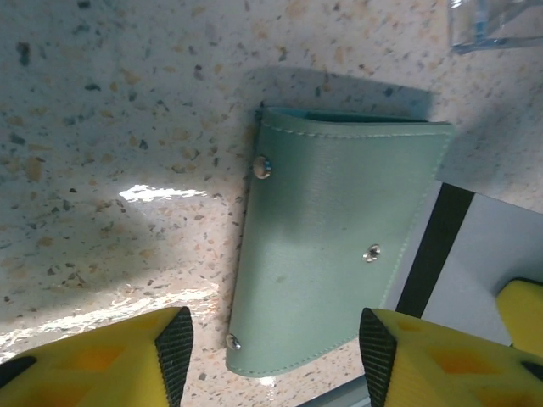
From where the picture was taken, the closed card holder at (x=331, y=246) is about 12 centimeters away.
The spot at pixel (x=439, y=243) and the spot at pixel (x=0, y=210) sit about 15 centimeters from each other.
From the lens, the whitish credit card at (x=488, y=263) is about 13 centimeters away.
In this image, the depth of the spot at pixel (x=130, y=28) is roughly 7 centimeters.
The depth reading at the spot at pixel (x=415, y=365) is 6 centimeters.
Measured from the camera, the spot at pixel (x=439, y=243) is 14 centimeters away.
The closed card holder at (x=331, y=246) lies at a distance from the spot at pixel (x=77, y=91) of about 9 centimeters.
